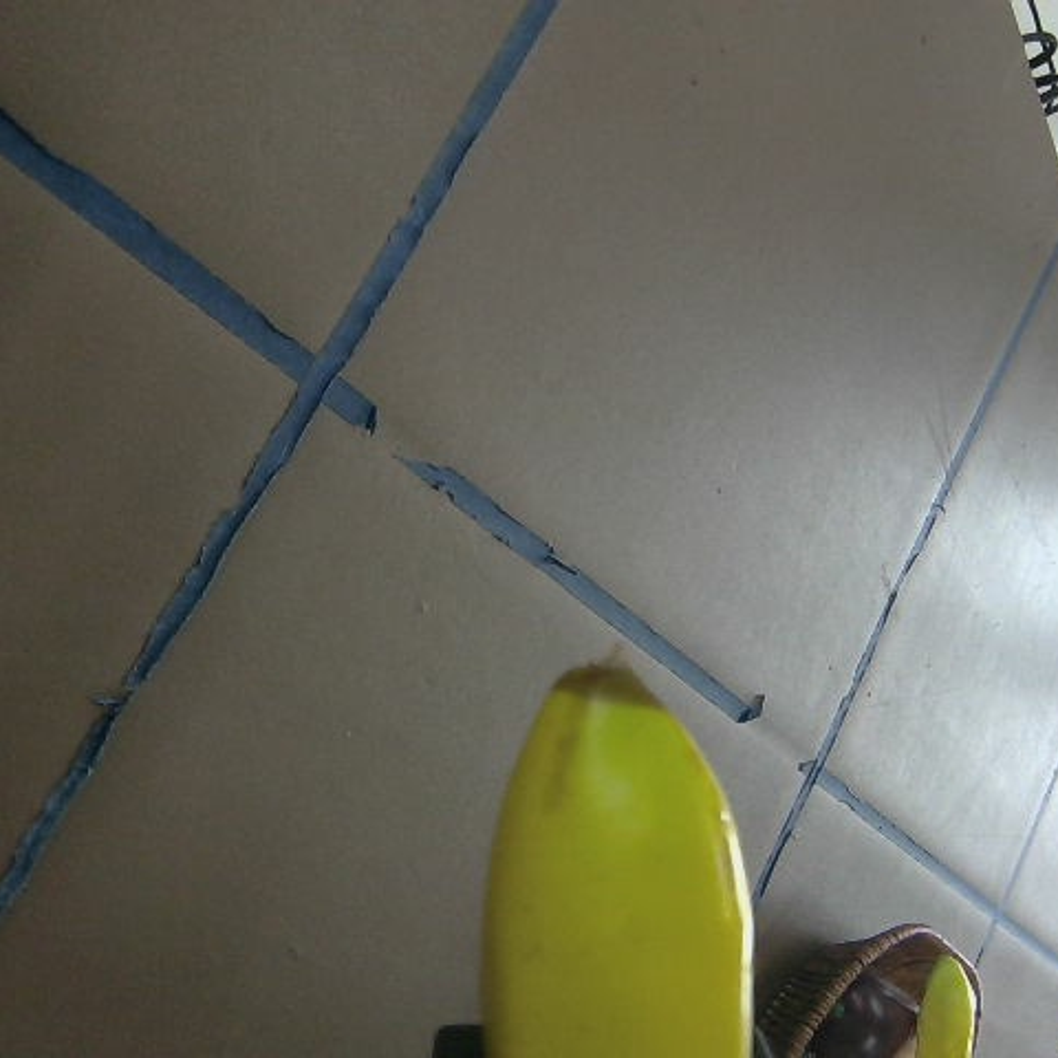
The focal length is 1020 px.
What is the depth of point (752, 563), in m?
0.491
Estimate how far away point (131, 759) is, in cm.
29.6
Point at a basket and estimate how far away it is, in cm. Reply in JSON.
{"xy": [902, 957], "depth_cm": 61.2}
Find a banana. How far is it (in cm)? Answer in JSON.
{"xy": [618, 931], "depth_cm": 15.1}
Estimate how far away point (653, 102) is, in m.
0.382
